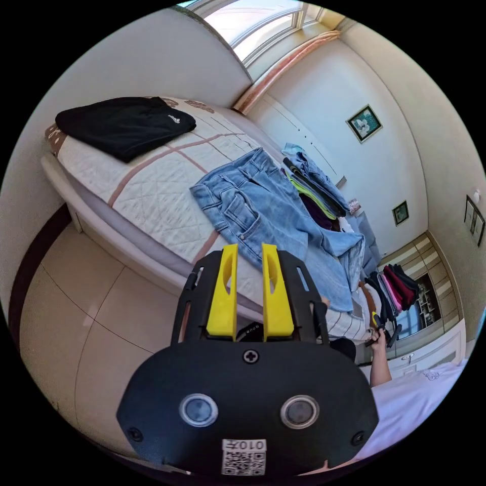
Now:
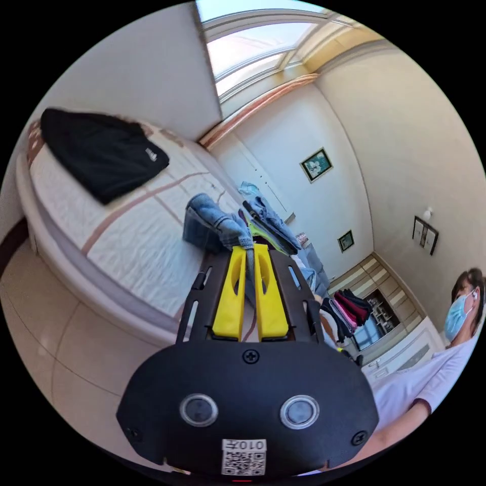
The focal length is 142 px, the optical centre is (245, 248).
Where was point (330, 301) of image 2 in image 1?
[378, 276]
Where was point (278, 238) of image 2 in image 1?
[323, 196]
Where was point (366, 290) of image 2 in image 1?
[416, 273]
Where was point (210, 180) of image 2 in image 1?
[246, 140]
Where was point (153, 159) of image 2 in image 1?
[177, 122]
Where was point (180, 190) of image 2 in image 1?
[209, 147]
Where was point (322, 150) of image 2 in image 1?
[368, 107]
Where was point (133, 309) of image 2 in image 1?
[153, 254]
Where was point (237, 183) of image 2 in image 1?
[280, 145]
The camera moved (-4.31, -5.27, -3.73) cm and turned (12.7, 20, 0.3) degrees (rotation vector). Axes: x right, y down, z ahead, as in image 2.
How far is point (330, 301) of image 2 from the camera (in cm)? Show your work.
Same point in image 1: (378, 276)
Lens distortion: too large to triangulate
Depth by eye ≈ 107.4 cm
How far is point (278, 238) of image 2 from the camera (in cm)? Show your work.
Same point in image 1: (323, 196)
Lens distortion: too large to triangulate
Depth by eye ≈ 87.0 cm
